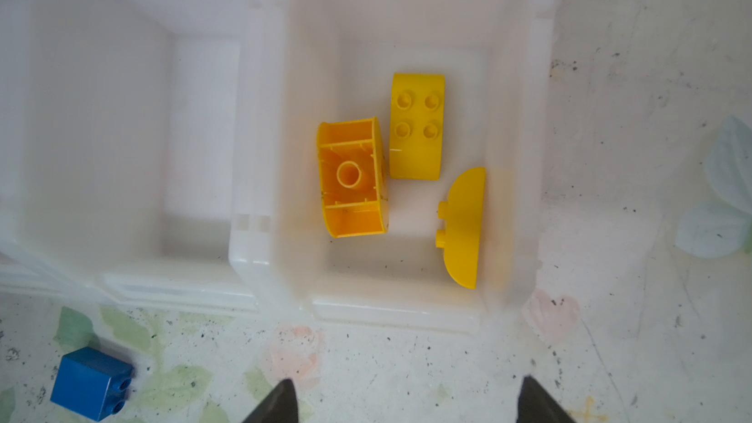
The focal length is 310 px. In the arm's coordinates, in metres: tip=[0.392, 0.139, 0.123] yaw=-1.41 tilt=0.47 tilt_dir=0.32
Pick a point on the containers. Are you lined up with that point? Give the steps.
Containers: pixel (394, 310)
Where the gripper would land: (420, 313)
Gap right in the picture ≈ -0.014 m
Gap up in the picture ≈ 0.001 m
Picture right, in the arm's axes = (cos(yaw), sin(yaw)) = (cos(-1.41), sin(-1.41)) = (0.160, -0.987)
Picture up, in the arm's axes = (-sin(yaw), cos(yaw)) = (0.987, 0.160)
Move = gap right × picture right + gap up × picture up = -0.014 × (0.160, -0.987) + 0.001 × (0.987, 0.160) = (-0.001, 0.014) m
New position = tip + move = (0.392, 0.139) + (-0.001, 0.014) = (0.391, 0.153) m
Distance to move = √((-0.001)² + 0.014²) = 0.014 m
Lined up (within 0.02 m)? 0.014 < 0.02, so yes
